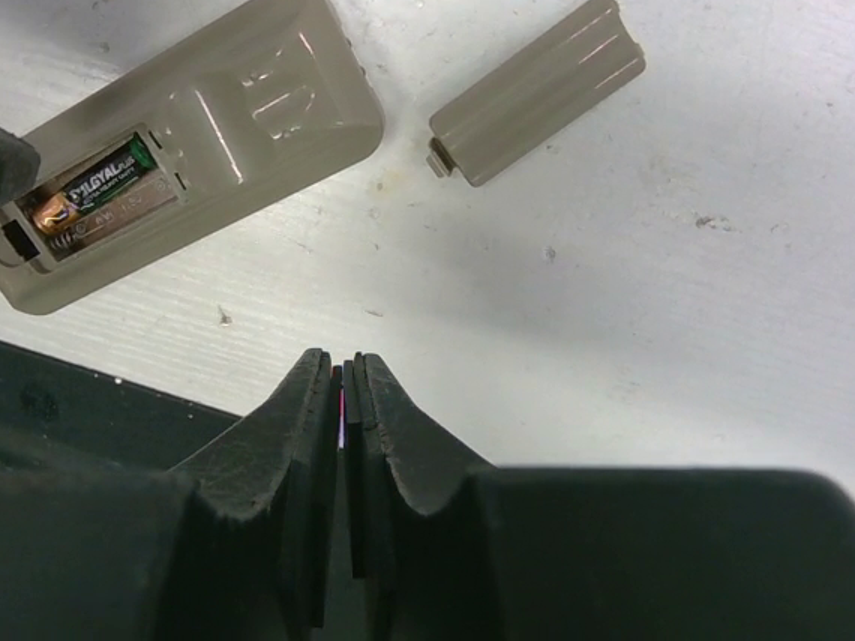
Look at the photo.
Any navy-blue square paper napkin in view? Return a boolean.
false
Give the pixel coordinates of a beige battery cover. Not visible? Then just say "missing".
(539,89)
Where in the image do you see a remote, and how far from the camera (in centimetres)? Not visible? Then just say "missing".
(186,146), 17.3 centimetres
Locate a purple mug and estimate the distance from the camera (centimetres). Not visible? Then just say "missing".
missing
